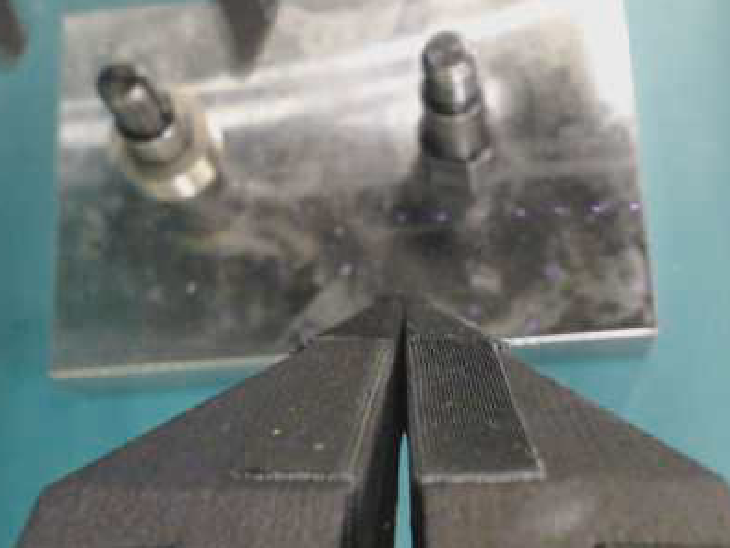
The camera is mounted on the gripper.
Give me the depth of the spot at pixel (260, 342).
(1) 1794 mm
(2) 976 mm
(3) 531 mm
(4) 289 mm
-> 4
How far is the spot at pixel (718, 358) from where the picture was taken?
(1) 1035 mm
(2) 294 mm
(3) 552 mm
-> 2
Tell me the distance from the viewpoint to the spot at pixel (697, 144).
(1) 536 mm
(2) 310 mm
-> 2
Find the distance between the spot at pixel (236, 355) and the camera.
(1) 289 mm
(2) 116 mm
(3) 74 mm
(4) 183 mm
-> 1
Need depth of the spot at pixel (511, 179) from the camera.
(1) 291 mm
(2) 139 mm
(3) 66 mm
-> 1
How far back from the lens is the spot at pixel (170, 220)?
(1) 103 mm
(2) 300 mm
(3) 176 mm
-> 2
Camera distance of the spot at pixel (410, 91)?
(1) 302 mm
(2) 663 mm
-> 1
